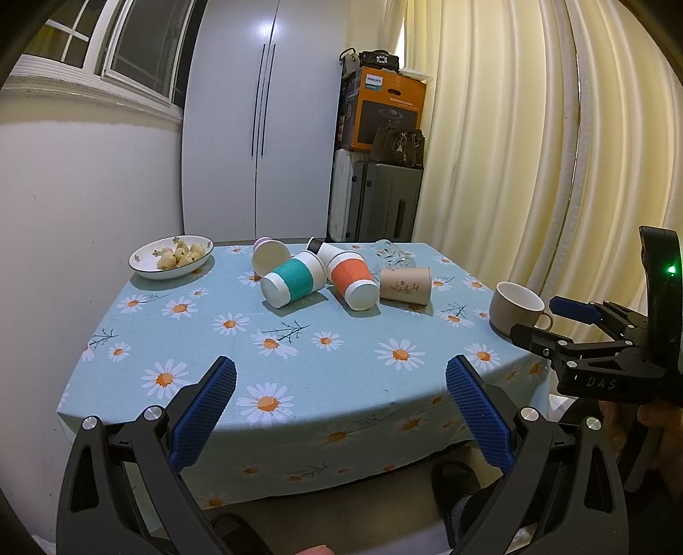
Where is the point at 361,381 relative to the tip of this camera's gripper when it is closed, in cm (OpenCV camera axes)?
(2.2, 7.7, 16.6)

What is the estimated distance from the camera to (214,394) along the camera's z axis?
87 mm

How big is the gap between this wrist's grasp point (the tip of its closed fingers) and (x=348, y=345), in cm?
22.7

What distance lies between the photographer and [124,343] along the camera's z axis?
0.277 meters

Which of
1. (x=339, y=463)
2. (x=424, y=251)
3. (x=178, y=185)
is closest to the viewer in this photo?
(x=339, y=463)

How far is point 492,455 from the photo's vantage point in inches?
2.49

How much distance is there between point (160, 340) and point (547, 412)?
678 millimetres

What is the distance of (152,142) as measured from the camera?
2.890ft

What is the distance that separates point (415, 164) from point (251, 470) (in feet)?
4.825

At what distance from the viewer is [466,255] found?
48.99 inches

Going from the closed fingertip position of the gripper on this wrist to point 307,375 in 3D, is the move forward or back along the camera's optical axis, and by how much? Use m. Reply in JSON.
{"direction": "forward", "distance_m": 0.165}

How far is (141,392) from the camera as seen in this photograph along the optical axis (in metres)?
0.220

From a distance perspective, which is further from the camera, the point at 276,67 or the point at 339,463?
the point at 276,67

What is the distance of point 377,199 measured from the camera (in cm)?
132.6

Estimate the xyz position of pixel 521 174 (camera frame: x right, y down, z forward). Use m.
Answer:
(0.731, -0.456, 0.830)

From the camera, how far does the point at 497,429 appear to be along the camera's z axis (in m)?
0.065

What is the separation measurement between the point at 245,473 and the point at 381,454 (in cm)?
20.0

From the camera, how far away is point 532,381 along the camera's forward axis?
392mm

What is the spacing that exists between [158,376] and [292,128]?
5.350 feet

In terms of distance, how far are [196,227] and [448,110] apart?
168.5 centimetres

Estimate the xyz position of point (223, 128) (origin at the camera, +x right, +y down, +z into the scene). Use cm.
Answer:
(-74.1, -97.4, 129.7)

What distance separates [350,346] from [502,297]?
0.262 metres

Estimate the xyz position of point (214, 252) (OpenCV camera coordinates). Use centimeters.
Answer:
(-31.0, -7.9, 57.8)

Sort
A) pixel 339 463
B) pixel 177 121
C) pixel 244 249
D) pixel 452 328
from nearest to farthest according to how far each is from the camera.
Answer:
pixel 339 463 < pixel 452 328 < pixel 244 249 < pixel 177 121

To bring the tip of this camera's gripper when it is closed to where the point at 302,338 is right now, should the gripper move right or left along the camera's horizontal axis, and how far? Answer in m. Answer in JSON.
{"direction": "left", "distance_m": 0.055}

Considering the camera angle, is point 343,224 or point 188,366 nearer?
point 188,366

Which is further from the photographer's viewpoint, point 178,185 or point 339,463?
point 178,185
